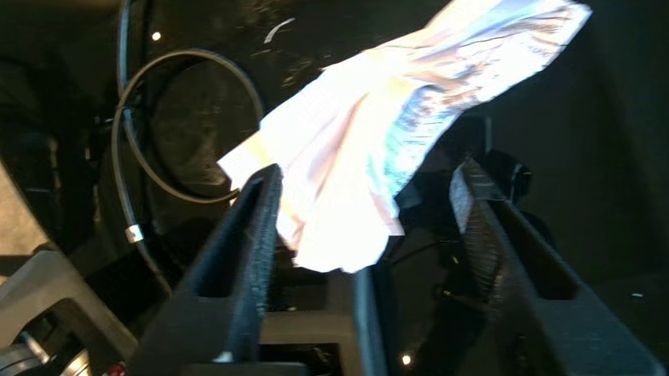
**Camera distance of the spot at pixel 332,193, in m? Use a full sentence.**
The spot at pixel 332,193 sits 0.153 m from the camera.

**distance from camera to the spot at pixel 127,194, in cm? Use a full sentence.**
The z-distance from the camera to the spot at pixel 127,194 is 25.6 cm.

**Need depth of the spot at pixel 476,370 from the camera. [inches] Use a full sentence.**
Measured from the camera, the spot at pixel 476,370 is 8.4 in away.

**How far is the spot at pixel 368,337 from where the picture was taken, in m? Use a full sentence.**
From where the picture was taken, the spot at pixel 368,337 is about 0.183 m away.

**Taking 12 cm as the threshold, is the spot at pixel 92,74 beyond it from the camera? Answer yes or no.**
yes

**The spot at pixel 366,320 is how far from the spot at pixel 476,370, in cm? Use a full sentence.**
A straight line from the spot at pixel 476,370 to the spot at pixel 366,320 would be 8.3 cm long.

